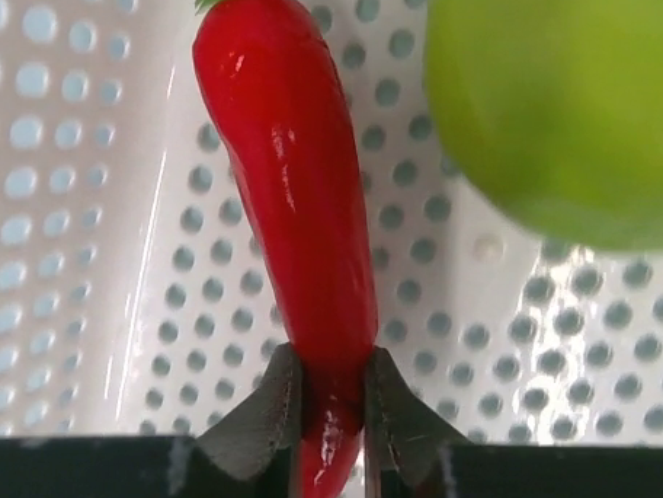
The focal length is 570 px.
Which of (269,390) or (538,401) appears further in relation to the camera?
(538,401)

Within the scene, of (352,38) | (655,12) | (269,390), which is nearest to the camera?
(655,12)

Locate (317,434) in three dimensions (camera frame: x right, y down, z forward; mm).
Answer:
(-3, 43, 130)

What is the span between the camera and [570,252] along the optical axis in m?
0.145

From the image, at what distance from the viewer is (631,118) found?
0.079 m

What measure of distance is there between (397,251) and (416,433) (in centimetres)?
6.8

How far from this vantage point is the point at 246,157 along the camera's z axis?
12.0 cm

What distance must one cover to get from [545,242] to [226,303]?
0.091 meters

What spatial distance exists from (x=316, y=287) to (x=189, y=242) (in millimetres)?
53

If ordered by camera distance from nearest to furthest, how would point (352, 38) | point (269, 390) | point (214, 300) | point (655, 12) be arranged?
point (655, 12)
point (269, 390)
point (352, 38)
point (214, 300)

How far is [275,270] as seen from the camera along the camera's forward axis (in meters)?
0.129

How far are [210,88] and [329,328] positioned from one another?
5.8cm

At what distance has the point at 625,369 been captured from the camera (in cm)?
15.1

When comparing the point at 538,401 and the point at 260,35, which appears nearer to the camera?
the point at 260,35

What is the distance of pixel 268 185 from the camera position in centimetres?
12.1

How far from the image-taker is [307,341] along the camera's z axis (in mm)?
130

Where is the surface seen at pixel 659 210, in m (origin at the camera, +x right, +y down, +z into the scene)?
(0.052, -0.006, 0.089)

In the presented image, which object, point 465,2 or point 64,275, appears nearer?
point 465,2

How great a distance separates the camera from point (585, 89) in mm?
80

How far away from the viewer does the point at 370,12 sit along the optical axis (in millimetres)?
136

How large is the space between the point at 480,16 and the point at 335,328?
0.236 ft

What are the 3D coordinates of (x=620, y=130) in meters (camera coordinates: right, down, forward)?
(0.041, -0.017, 0.081)

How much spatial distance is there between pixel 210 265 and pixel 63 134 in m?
0.052
